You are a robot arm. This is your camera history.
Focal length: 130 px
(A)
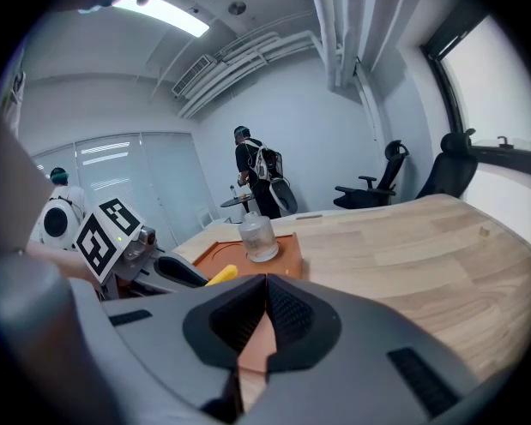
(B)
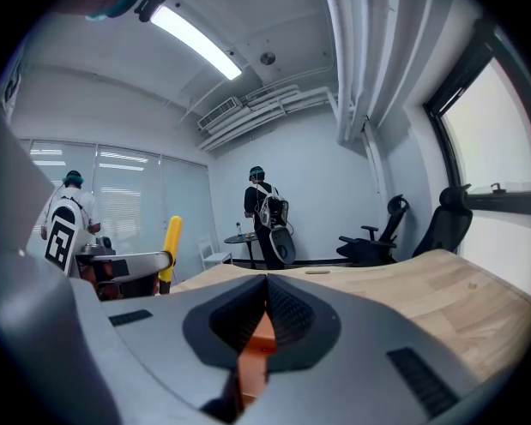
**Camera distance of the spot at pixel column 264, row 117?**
191 cm

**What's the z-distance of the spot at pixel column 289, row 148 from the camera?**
211 cm

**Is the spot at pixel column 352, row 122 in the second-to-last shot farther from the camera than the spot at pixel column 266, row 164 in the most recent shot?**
no

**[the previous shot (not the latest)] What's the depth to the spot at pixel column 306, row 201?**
207 cm

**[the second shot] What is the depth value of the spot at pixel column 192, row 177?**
232 cm

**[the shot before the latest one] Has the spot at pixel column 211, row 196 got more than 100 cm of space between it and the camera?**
yes

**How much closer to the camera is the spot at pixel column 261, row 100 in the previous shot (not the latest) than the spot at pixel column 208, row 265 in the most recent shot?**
45 cm

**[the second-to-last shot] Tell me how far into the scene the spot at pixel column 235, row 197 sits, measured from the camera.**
225 cm

